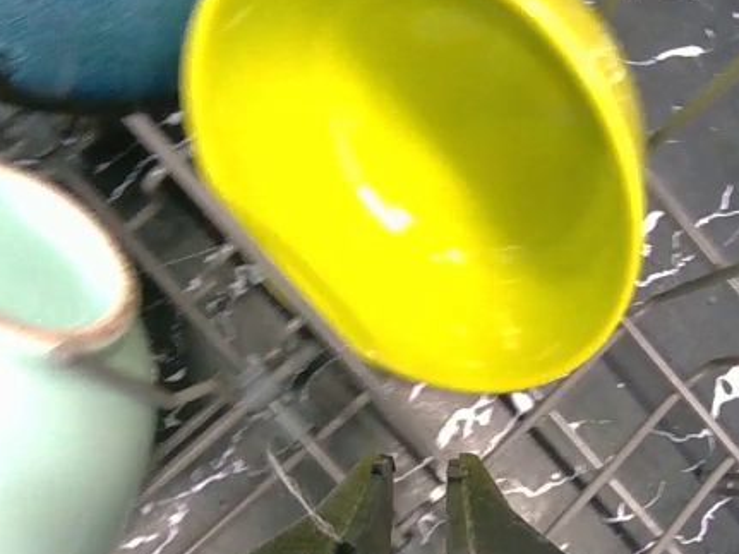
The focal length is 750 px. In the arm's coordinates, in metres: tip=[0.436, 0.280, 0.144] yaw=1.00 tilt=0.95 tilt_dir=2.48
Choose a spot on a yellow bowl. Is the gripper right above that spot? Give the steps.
Yellow bowl: at (414, 126)
Spot straight below the gripper: (383, 453)
Gap right in the picture ≈ 0.003 m
Gap up in the picture ≈ 0.085 m
Picture right, in the arm's axes = (cos(yaw), sin(yaw)) = (cos(1.00), sin(1.00)) = (0.540, 0.841)
Picture up, in the arm's axes = (-sin(yaw), cos(yaw)) = (-0.841, 0.540)
Move = gap right × picture right + gap up × picture up = 0.003 × (0.540, 0.841) + 0.085 × (-0.841, 0.540) = (-0.070, 0.048) m
New position = tip + move = (0.436, 0.280) + (-0.070, 0.048) = (0.366, 0.328) m
Length of the move = √((-0.070)² + 0.048²) = 0.085 m
Lined up (within 0.02 m)? 0.085 ≥ 0.02, so no
